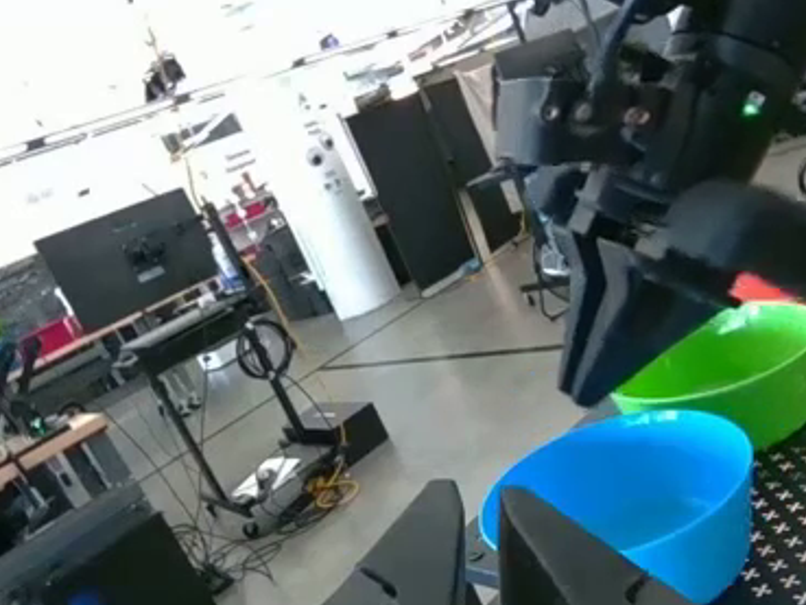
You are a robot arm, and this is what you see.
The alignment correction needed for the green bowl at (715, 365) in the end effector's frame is 0.17 m to the right and 0.08 m down.
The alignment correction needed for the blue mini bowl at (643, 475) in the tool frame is 0.10 m to the right and 0.10 m down.
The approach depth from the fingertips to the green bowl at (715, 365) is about 0.32 m.
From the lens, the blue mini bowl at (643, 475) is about 0.35 m away.
